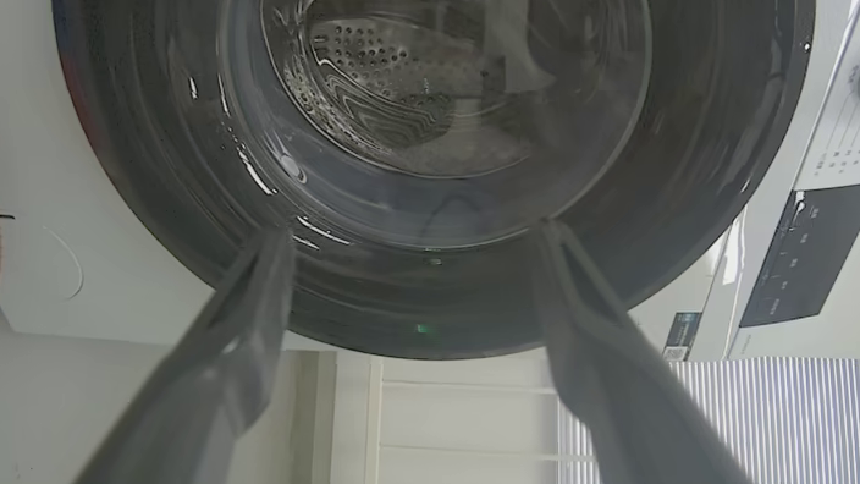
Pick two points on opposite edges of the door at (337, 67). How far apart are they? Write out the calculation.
Physical size ≈ 49.0 cm
Endpoints: (64, 67), (805, 67)
Apparent size = 805 − 64 = 741 px
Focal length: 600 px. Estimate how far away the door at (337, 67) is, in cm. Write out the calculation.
Depth = focal length × physical size / apparent size = 600 × 49.0 / 741 = 39.7 cm
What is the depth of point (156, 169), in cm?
44.3
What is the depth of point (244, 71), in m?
0.466
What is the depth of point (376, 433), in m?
2.159
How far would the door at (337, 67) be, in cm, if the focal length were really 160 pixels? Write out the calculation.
Depth = focal length × physical size / apparent size = 160 × 49.0 / 741 = 10.6 cm
